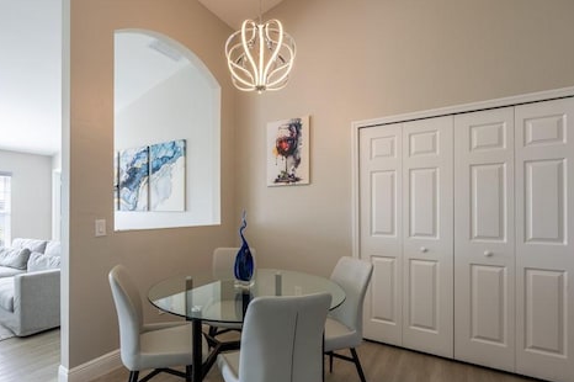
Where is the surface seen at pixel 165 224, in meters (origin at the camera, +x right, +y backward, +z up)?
(-1.66, -4.13, -0.46)

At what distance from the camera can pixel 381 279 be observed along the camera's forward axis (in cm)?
300

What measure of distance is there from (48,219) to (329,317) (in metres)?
6.54

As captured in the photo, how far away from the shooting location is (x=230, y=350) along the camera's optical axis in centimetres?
186

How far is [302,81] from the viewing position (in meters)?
3.34

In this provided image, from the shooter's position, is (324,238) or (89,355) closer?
(89,355)

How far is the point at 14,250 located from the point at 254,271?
4318mm

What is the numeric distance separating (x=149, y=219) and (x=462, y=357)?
3.79m

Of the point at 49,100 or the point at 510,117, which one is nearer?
the point at 510,117

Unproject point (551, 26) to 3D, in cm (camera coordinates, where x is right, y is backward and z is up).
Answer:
(180, -253, 113)

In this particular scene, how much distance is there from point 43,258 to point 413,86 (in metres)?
4.50

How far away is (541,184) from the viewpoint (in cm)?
252

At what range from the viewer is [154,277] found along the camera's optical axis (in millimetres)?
2622

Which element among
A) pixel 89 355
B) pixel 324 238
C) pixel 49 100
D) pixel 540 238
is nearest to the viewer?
pixel 89 355

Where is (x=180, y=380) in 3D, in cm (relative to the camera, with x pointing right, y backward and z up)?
(-77, -217, -136)

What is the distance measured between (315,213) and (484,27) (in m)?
1.98

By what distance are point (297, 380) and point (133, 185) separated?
397 cm

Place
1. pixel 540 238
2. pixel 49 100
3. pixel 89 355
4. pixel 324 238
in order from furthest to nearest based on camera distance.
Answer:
pixel 49 100, pixel 324 238, pixel 540 238, pixel 89 355

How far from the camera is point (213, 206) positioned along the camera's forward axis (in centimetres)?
348

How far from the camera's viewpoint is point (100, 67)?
7.33 ft

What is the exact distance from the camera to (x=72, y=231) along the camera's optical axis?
2.00 m

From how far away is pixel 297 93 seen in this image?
11.0 ft

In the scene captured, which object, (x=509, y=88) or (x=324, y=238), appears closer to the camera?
(x=509, y=88)
